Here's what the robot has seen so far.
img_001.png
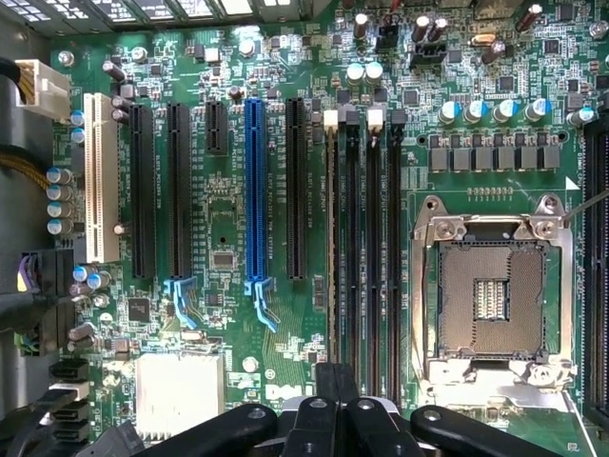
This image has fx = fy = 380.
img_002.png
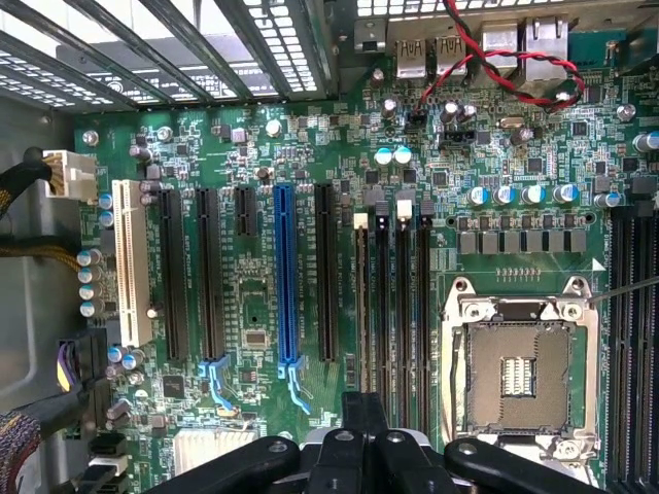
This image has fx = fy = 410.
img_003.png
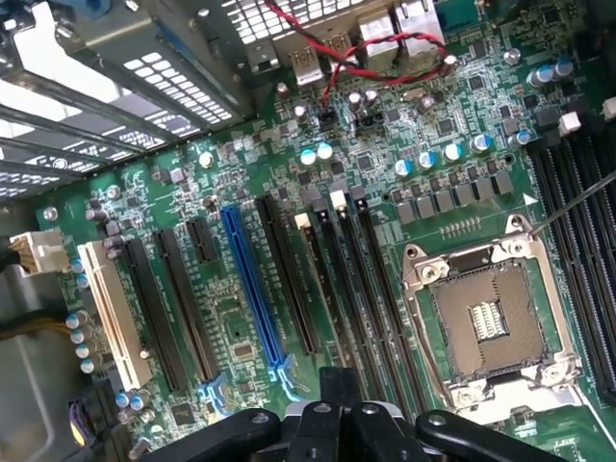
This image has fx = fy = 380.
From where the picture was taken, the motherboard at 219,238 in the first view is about twenty centimetres away.
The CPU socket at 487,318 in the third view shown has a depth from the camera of twenty centimetres.
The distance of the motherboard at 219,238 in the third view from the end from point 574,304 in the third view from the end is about eighteen centimetres.
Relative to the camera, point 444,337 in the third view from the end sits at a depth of nineteen centimetres.
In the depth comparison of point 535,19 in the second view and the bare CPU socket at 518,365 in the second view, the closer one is point 535,19 in the second view.
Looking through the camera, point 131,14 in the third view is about ten centimetres away.
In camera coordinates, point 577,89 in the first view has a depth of eighteen centimetres.
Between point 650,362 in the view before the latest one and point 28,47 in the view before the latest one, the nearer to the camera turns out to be point 28,47 in the view before the latest one.
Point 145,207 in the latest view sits twenty-two centimetres from the camera.
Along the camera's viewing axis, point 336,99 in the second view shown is twenty-one centimetres out.
